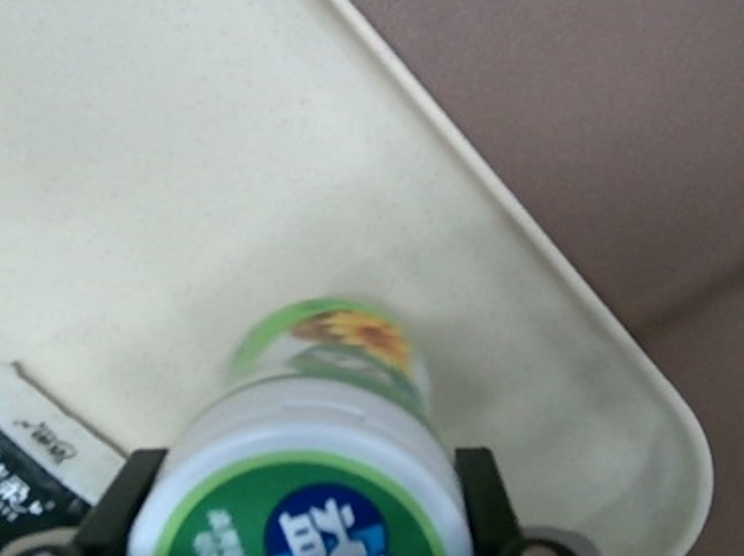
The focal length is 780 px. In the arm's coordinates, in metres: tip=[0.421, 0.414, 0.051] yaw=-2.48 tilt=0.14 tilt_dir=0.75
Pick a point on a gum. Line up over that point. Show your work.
Gum: pixel (299, 538)
Going straight down, the gripper lands at: (316, 477)
Gap right in the image ≈ 0.007 m, ignoring height (the point only appears left of the landing spot because of the viewpoint)
Gap up in the image ≈ 0.010 m, ignoring height (the point only appears below the landing spot because of the viewpoint)
Image right, in the arm's axes = (cos(yaw), sin(yaw)) = (cos(-2.48), sin(-2.48)) = (-0.789, -0.614)
Image up, in the arm's axes = (-sin(yaw), cos(yaw)) = (0.614, -0.789)
Move = gap right · image right + gap up · image up = 0.007 · (-0.789, -0.614) + 0.010 · (0.614, -0.789) = (0.001, -0.012) m
New position = tip + move = (0.421, 0.414) + (0.001, -0.012) = (0.422, 0.402) m
Length of the move = √(0.001² + (-0.012)²) = 0.012 m
Lined up before the move (within 0.02 m)? 0.012 < 0.02, so yes
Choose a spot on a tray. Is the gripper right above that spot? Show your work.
Tray: pixel (216, 190)
Going straight down, the gripper lands at: (316, 477)
Gap right in the image ≈ -0.036 m
Gap up in the image ≈ 0.052 m
Image right, in the arm's axes = (cos(yaw), sin(yaw)) = (cos(-2.48), sin(-2.48)) = (-0.789, -0.614)
Image up, in the arm's axes = (-sin(yaw), cos(yaw)) = (0.614, -0.789)
Move = gap right · image right + gap up · image up = -0.036 · (-0.789, -0.614) + 0.052 · (0.614, -0.789) = (0.060, -0.019) m
New position = tip + move = (0.421, 0.414) + (0.060, -0.019) = (0.481, 0.395) m
Length of the move = √(0.060² + (-0.019)²) = 0.063 m
Lined up (within 0.02 m)? 0.063 ≥ 0.02, so no
